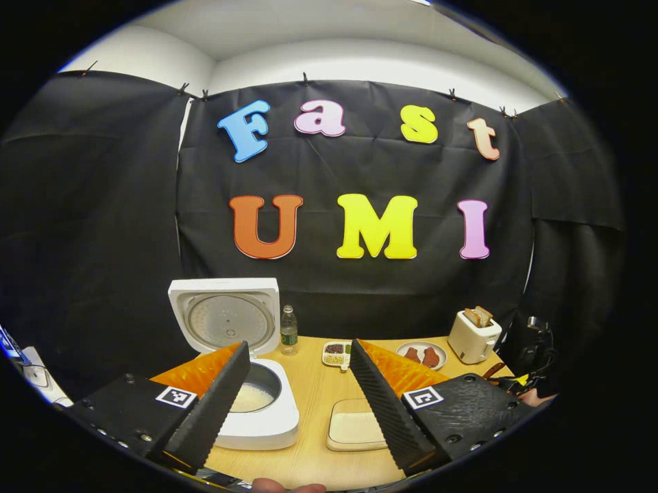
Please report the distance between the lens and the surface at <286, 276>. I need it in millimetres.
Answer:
884
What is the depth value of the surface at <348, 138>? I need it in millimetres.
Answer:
805
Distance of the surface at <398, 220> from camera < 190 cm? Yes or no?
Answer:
yes
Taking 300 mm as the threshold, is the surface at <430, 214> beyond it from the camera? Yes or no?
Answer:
yes
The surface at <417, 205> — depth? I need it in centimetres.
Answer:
83.0
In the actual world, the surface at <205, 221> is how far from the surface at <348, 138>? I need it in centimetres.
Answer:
73.6
